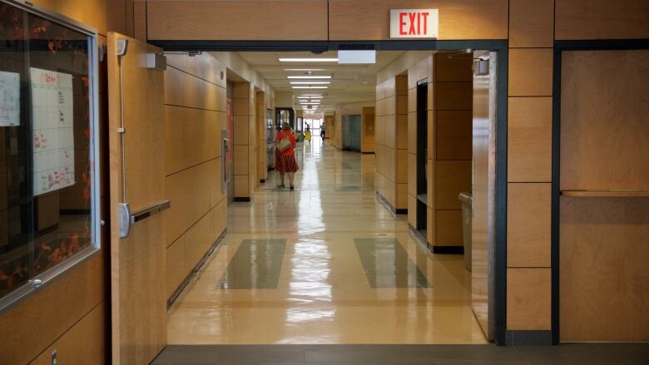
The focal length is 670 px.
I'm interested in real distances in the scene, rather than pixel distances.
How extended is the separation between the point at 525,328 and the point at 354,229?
5.55 m

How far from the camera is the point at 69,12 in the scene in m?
3.46

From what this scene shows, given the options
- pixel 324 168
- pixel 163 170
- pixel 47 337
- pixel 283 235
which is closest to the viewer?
pixel 47 337

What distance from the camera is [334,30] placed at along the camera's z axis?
474 centimetres

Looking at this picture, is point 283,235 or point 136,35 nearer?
point 136,35

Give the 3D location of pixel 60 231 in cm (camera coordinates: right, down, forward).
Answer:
(-135, 25, 344)

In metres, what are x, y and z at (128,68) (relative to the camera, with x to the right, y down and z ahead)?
(-1.16, -0.67, 3.98)

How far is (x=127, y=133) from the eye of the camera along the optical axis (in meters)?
3.93

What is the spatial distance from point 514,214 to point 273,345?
202 centimetres

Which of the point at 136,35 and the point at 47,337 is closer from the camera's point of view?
the point at 47,337

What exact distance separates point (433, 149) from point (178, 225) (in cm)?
355

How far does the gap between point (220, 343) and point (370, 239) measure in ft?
15.2

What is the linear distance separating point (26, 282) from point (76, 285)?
2.12 feet

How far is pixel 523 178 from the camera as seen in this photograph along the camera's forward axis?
4.86 m

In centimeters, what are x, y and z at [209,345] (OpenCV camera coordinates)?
(-86, 121, 500)

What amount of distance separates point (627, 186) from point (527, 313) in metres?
1.18

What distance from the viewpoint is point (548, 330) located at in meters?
4.92

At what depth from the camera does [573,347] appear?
4.89m

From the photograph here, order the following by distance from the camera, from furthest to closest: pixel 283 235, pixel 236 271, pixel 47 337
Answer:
pixel 283 235
pixel 236 271
pixel 47 337

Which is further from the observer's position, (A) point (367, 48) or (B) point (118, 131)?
(A) point (367, 48)

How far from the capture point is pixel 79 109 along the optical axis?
368 centimetres

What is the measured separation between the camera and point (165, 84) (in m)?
5.54

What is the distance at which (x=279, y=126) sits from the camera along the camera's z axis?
24.7 m
